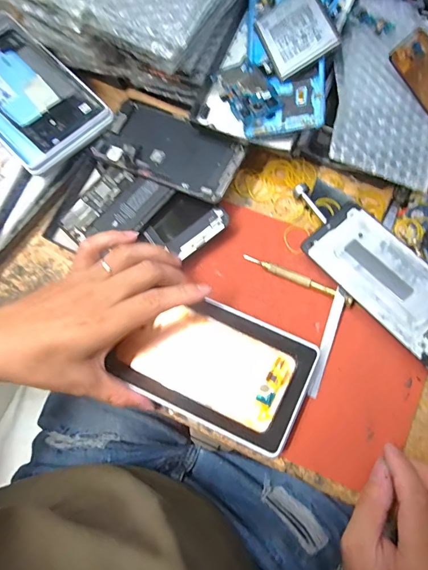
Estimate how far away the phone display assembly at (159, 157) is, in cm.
35.9
